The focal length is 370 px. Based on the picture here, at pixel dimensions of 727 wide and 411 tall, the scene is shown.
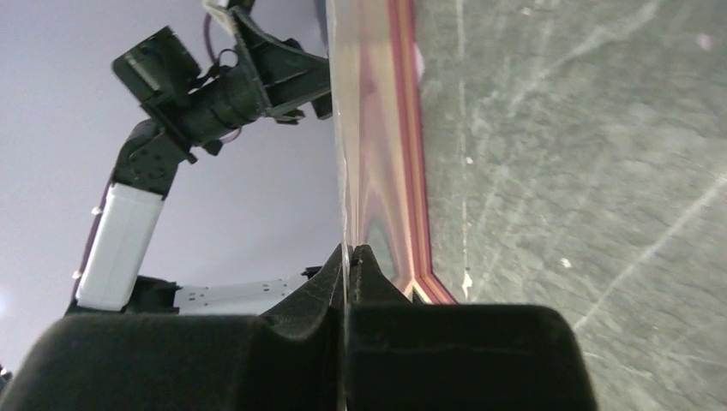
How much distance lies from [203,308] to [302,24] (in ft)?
1.74

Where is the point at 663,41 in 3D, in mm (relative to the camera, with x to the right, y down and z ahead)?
(111, -62, 139)

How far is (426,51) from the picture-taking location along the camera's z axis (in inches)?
12.69

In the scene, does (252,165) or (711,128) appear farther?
(252,165)

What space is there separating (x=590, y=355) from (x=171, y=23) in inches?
29.60

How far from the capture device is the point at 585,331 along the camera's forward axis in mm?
220

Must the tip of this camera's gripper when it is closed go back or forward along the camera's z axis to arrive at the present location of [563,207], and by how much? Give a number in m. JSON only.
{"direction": "forward", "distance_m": 0.063}

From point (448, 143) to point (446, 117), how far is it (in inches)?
0.89

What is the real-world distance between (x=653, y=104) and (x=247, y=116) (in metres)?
0.35

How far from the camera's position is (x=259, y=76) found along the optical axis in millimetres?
345

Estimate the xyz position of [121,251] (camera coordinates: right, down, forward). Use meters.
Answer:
(-0.294, 0.056, 0.435)

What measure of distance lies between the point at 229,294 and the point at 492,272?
40.4 cm

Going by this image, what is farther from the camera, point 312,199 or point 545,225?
point 312,199

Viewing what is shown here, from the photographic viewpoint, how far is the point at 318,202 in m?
0.87

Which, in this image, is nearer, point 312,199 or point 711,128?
point 711,128

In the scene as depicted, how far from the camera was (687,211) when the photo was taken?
147 millimetres

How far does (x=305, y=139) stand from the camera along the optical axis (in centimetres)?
79.3

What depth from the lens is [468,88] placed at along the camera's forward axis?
0.904ft

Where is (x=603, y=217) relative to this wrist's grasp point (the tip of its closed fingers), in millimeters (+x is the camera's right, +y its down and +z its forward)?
(124, -12, 38)

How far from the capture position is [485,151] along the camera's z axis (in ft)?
0.90

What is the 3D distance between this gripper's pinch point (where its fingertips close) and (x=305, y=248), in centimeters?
77.6

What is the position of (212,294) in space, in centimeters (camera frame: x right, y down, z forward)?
(-23.3, 13.3, 54.6)

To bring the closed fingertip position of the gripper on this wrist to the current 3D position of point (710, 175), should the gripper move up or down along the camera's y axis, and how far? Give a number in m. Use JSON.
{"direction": "up", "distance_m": 0.029}

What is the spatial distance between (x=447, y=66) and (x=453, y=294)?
0.777ft

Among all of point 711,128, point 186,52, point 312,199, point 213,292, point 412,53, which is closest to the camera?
point 711,128

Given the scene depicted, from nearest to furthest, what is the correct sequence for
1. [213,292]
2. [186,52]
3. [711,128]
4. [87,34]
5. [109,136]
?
[711,128] → [186,52] → [213,292] → [87,34] → [109,136]

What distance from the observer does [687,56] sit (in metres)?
0.13
